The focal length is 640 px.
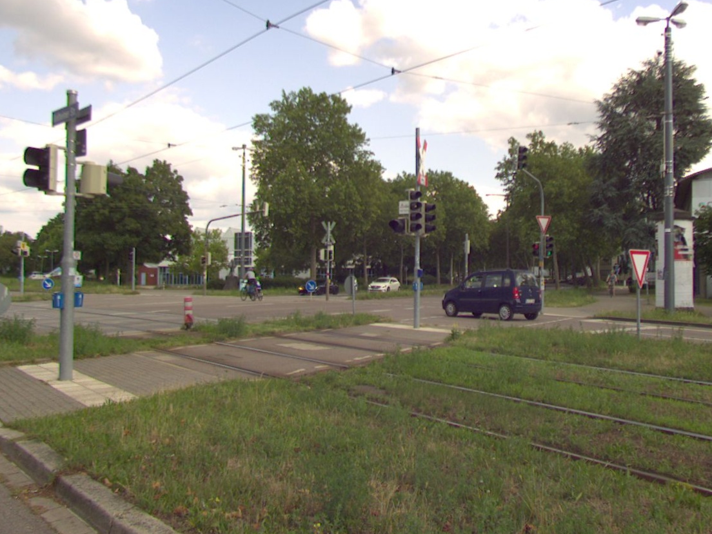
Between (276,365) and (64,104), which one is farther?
(276,365)

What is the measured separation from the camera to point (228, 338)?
14.3 m

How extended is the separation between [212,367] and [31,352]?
2968 millimetres

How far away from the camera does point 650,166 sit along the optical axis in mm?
45435

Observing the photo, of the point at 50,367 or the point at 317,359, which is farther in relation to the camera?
the point at 317,359

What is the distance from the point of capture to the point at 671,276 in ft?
71.9

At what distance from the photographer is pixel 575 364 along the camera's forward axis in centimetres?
1029

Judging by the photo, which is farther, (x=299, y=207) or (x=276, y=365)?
(x=299, y=207)

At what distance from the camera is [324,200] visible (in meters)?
58.4

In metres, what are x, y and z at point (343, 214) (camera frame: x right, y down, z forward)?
(-1.04, -4.38, 54.70)

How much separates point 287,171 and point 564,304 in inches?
1090

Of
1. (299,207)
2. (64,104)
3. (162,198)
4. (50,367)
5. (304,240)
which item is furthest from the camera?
(162,198)

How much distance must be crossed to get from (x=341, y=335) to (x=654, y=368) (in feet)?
25.4

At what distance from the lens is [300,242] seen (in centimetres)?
5972

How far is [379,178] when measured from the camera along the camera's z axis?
64368mm

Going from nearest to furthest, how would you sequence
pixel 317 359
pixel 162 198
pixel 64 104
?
pixel 64 104 → pixel 317 359 → pixel 162 198

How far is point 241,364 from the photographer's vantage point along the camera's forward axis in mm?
10377

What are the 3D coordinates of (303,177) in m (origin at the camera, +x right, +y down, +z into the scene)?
(-4.32, -7.32, 54.18)

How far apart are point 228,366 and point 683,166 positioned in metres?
44.2

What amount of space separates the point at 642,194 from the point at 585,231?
45.4 feet

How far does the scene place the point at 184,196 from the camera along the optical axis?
224 feet

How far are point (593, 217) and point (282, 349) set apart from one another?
137 ft

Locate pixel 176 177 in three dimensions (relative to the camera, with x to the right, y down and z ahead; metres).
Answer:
(-19.15, -9.39, 70.09)
